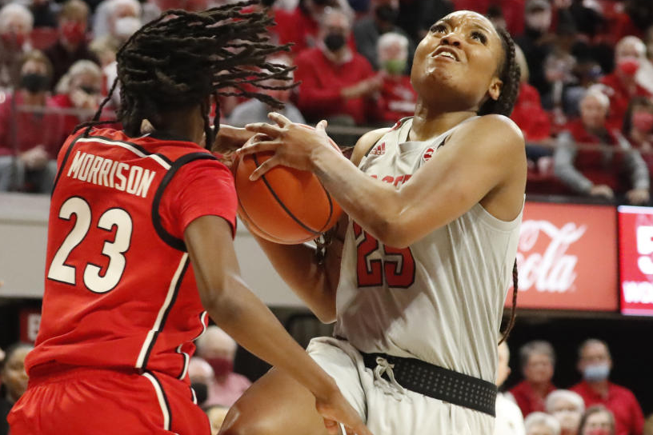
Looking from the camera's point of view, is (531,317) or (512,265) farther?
(531,317)

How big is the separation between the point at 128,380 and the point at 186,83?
0.78 meters

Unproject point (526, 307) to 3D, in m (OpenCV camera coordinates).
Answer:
(1.41, 0.63, 15.26)

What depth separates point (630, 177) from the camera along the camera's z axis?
51.3ft

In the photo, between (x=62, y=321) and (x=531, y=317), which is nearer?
(x=62, y=321)

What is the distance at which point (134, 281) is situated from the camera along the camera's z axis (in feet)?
16.1

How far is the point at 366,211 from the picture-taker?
5.28m

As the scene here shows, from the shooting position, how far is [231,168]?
592 centimetres

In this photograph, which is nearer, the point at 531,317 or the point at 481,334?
the point at 481,334

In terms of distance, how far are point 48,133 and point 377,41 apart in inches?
198

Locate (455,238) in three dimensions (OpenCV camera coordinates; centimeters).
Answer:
(34, 6, 564)

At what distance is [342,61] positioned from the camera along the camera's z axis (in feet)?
53.2

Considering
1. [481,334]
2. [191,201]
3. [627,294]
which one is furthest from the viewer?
[627,294]

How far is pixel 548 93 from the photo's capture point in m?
18.9

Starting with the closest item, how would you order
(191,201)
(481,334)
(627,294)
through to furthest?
(191,201) < (481,334) < (627,294)

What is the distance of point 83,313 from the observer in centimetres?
492

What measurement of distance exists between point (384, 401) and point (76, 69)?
29.6 feet

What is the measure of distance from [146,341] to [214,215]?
35 centimetres

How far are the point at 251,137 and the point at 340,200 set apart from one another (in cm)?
82

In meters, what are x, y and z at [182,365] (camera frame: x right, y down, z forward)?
(-0.34, 0.35, 5.11)

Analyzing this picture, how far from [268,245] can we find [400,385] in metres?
1.02

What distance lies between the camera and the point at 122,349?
4875mm

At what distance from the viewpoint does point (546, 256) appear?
15338 millimetres
